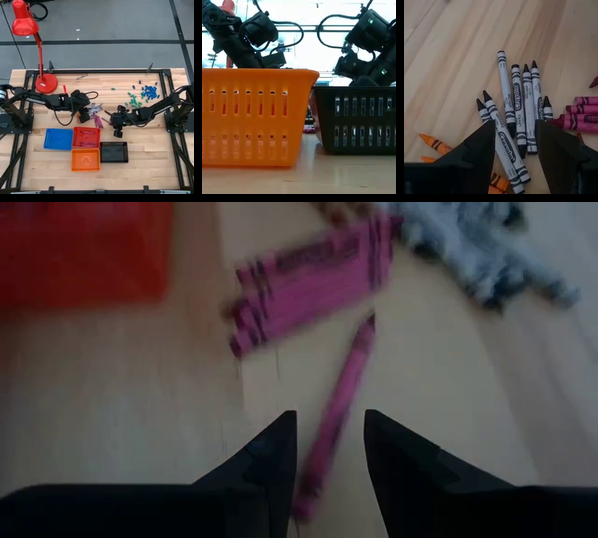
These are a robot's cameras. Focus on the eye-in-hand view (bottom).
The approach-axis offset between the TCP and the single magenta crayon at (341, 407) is 1.1 cm.
